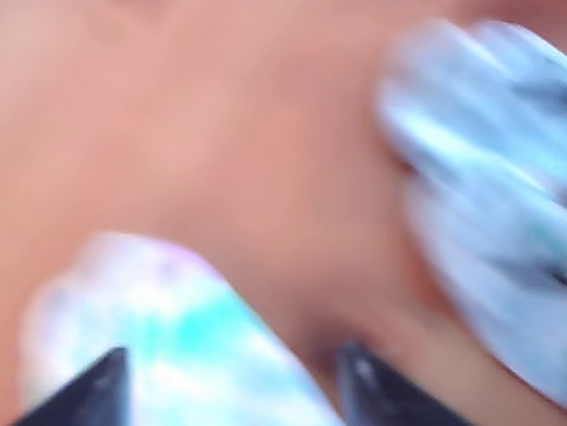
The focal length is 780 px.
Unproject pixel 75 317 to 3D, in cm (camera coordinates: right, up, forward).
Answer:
(-6.4, -3.2, 23.8)

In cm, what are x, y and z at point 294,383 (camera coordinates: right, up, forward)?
(0.3, -4.5, 20.9)

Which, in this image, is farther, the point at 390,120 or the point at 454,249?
the point at 390,120

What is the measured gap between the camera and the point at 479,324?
230 mm

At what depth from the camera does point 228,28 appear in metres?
0.264

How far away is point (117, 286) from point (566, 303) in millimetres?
127

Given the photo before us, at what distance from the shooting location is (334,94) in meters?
0.257

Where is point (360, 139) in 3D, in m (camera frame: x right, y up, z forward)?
(0.024, 0.023, 0.253)

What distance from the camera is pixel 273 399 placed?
20.5 centimetres

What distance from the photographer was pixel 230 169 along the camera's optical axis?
0.822 ft

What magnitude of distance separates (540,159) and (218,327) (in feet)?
0.338

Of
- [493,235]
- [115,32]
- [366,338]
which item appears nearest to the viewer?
[493,235]

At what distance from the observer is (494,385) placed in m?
0.231

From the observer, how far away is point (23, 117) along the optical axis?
256 mm

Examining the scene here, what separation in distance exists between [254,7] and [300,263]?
0.090 metres

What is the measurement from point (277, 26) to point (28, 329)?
0.418ft

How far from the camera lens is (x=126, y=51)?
0.263m

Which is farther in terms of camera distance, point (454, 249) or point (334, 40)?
point (334, 40)

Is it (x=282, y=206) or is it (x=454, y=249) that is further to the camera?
(x=282, y=206)

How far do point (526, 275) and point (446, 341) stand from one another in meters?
0.035

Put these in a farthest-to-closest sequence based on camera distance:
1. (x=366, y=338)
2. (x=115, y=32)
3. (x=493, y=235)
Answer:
(x=115, y=32), (x=366, y=338), (x=493, y=235)

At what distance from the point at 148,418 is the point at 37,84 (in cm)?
12.3

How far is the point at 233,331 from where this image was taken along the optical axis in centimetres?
21.1
